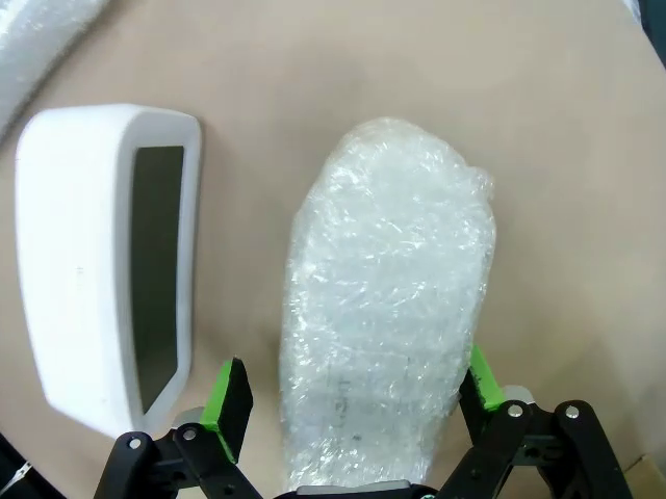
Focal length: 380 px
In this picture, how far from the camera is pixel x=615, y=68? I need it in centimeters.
Measured from the camera, pixel x=615, y=68 is 13.8 cm away.
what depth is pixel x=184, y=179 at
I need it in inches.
The distance between the lens and pixel x=184, y=179 is 5.9 in.
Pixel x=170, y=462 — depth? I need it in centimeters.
Looking through the camera, pixel x=170, y=462 is about 8.7 cm away.
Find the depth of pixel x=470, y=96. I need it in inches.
Relative to the camera, pixel x=470, y=96 sits at a depth of 5.9 in.
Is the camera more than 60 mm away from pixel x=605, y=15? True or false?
True.
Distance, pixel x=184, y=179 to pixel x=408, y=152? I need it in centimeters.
The segment joining pixel x=184, y=179 and pixel x=408, y=152 has a length of 10.1 cm.
